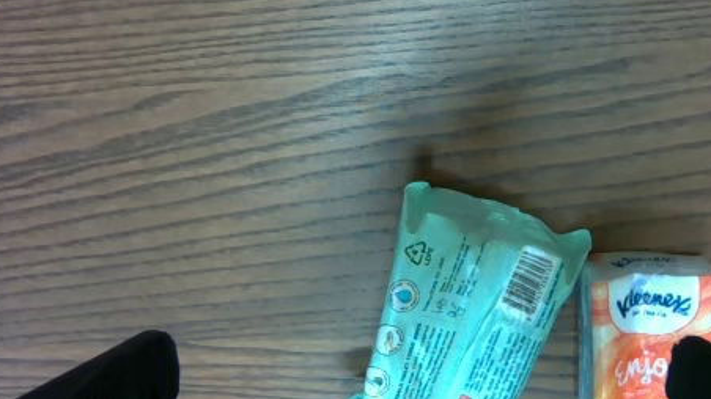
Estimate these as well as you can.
> What distance is the green packet at column 485, row 267 from the camera at, in centimetres? Tell me briefly.
Somewhere near 20.4 centimetres.
> How far forward of the tool tip is the orange packet at column 653, row 294, along the tool axis, in centimetres? Tell me briefly.
About 8.7 centimetres.
> Relative to where the hand is now, is the orange packet at column 653, row 294 left or right? Tell me briefly.
I'd say right.
> Does the green packet at column 485, row 267 lie on the left-hand or right-hand side of the gripper? Tell me briefly.
I'm going with right.
